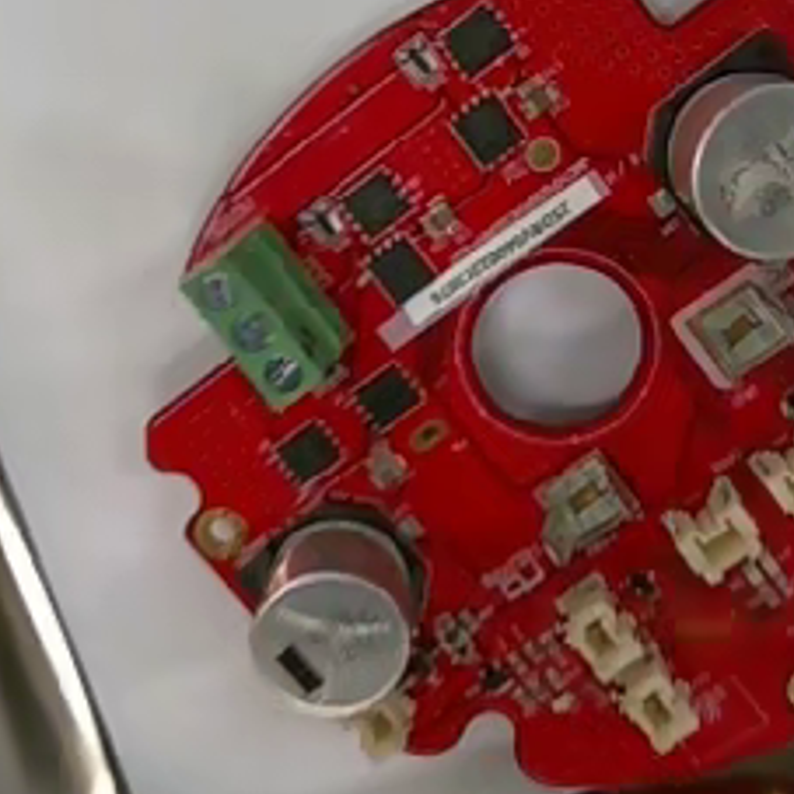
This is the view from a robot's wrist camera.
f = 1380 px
Operator: Need depth of the green terminal block from the camera. No need to be exact.
Robot: 5 inches
Operator: Judging from the image, how far is the circuit board at [778, 501] from the silver capacitor at [341, 610]? No need to be exact.
Robot: 2 inches
